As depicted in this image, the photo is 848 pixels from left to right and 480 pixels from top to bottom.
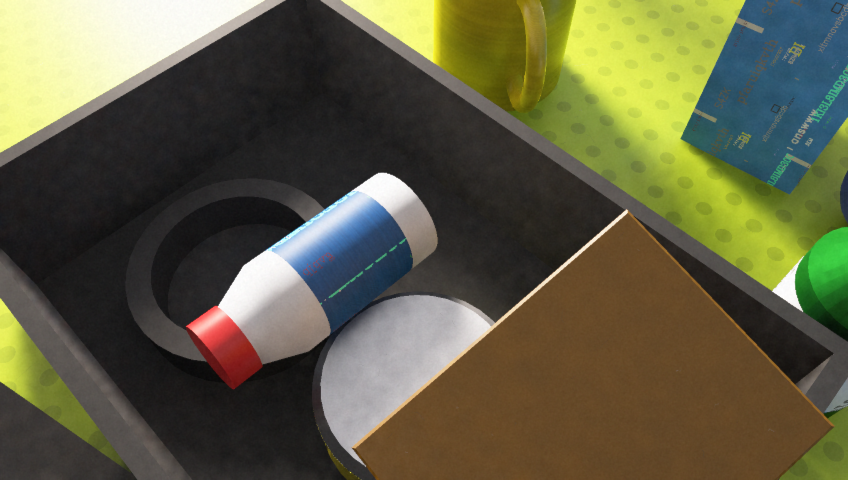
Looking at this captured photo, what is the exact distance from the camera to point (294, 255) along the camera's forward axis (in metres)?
0.260

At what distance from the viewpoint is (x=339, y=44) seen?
351mm

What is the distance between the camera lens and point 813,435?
0.160m

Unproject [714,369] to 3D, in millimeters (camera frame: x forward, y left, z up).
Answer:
(165, -71, -32)

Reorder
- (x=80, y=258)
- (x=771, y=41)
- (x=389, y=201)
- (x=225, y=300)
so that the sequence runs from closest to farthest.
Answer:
(x=225, y=300)
(x=389, y=201)
(x=771, y=41)
(x=80, y=258)

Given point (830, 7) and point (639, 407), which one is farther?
point (830, 7)

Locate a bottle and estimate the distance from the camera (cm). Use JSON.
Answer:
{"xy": [316, 279], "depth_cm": 25.7}

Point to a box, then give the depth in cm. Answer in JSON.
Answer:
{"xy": [603, 385], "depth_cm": 16.5}

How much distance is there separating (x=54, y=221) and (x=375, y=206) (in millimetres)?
159

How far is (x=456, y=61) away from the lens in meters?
0.379

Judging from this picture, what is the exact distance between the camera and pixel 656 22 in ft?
1.449

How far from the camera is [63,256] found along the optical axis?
1.091 feet

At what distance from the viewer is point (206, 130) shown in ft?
1.155

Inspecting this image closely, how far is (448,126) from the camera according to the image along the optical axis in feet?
1.060

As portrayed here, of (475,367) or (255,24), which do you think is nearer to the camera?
(475,367)

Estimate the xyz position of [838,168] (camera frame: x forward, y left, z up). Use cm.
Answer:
(37.4, -23.1, 4.0)

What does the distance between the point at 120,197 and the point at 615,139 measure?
0.269 meters

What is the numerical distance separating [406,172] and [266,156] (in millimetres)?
79

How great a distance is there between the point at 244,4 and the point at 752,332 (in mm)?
370
